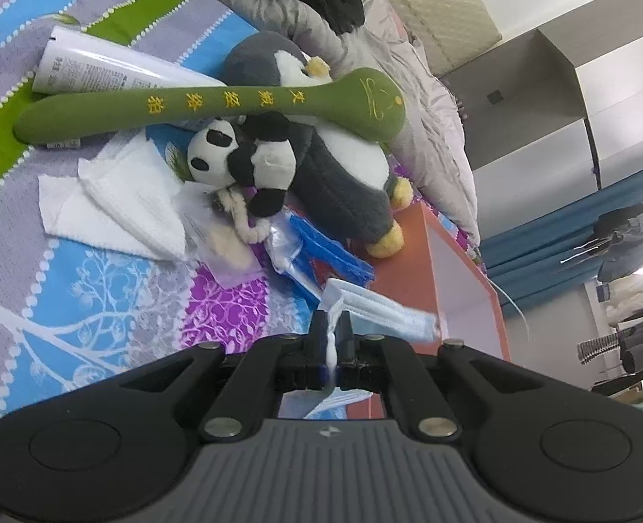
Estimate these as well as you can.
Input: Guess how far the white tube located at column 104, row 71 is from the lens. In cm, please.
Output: 23.0 cm
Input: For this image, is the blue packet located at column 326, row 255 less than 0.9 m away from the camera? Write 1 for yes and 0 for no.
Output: 1
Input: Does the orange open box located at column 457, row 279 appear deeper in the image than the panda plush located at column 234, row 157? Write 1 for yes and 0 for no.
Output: 1
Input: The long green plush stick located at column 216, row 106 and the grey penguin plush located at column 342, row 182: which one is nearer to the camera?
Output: the long green plush stick
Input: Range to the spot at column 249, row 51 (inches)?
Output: 14.3 in
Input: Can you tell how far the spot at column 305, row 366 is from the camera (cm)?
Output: 9.8 cm
